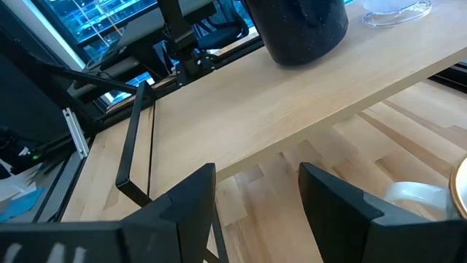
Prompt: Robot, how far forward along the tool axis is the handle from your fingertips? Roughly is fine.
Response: Around 40 mm

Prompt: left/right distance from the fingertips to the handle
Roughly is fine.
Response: 121 mm right

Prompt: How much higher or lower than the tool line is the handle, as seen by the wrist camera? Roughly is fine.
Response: 42 mm down

